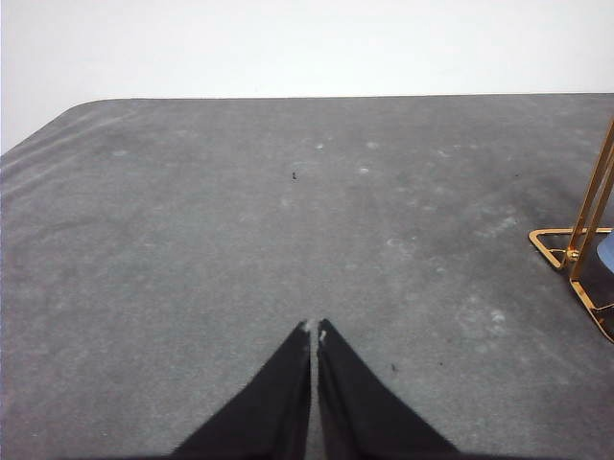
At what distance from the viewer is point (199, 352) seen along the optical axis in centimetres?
27.0

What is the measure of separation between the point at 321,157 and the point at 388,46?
0.290 metres

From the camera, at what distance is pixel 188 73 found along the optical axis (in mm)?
710

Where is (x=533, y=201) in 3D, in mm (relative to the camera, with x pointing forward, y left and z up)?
(419, -210, 28)

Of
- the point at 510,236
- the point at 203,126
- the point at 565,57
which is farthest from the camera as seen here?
the point at 565,57

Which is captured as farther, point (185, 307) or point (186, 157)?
point (186, 157)

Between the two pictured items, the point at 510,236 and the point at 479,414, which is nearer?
the point at 479,414

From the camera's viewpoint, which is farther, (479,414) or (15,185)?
(15,185)

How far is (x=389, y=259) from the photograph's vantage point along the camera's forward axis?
0.347 metres

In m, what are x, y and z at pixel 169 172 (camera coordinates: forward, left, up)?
(0.489, 0.162, 0.065)

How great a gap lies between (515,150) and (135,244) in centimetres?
43.4

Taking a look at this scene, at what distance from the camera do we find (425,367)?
258mm

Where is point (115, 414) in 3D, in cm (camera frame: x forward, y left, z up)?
(23.5, 10.6, -9.9)

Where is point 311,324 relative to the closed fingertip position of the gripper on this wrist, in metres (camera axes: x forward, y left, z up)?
(0.165, 0.003, -0.033)

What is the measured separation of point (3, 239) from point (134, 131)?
264 mm

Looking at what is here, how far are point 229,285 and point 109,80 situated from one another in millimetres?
555

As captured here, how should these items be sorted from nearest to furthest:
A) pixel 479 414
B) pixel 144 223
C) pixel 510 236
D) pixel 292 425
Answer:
pixel 292 425 → pixel 479 414 → pixel 510 236 → pixel 144 223

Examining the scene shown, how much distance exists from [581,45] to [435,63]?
0.233m

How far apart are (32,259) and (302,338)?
33.4cm

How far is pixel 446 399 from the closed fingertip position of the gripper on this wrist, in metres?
0.150

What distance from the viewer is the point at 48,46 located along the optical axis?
2.247 feet

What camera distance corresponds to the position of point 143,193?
44.9 cm

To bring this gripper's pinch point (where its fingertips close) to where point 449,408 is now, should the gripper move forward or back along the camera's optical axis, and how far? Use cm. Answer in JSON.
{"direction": "forward", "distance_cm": 11.1}

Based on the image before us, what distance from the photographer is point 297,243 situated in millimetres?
367

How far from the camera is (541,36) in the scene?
687 millimetres

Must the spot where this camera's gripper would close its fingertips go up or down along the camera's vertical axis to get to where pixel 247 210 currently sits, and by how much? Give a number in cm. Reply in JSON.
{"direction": "up", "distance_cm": 4.9}

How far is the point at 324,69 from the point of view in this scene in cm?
70.9
